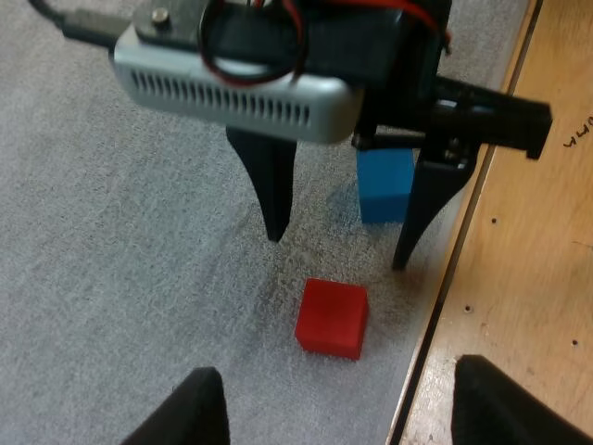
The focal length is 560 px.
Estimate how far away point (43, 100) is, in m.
0.517
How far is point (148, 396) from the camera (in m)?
0.390
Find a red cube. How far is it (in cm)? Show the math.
Position in the image: (333, 318)
Endpoints: (325, 354), (339, 282)
Span in pixels = √((339 - 325)² + (354 - 282)²) = 73 px
Actual span ≈ 4.9 cm
Distance from the camera = focal length × actual span / span in pixels = 560 × 4.9 / 73 = 37.6 cm
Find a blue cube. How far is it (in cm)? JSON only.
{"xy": [384, 184], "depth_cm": 38.6}
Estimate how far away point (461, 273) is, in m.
0.394
